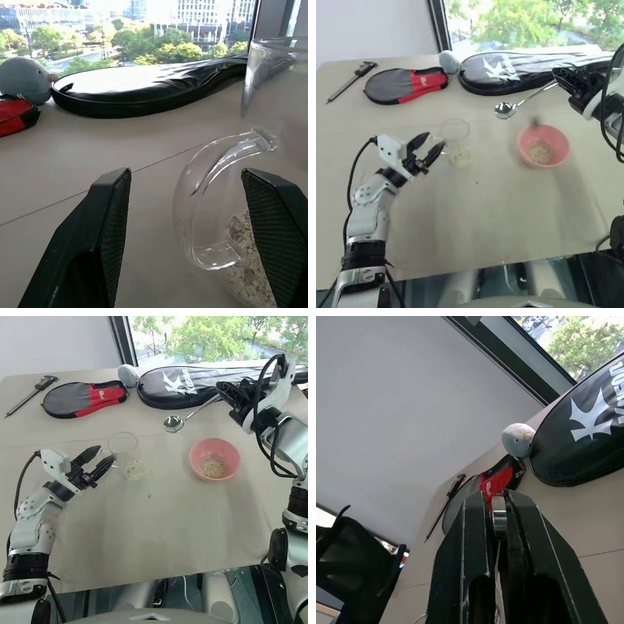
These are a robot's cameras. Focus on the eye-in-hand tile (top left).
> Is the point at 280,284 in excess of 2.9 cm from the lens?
Yes.
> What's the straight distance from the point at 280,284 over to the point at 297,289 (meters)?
The distance is about 0.008 m.
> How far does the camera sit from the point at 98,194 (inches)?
The point at 98,194 sits about 2.9 in away.
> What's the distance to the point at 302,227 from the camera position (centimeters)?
6.1 cm, roughly.
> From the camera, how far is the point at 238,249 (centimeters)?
I'd estimate 12.3 cm.
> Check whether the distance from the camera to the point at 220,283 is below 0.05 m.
No.
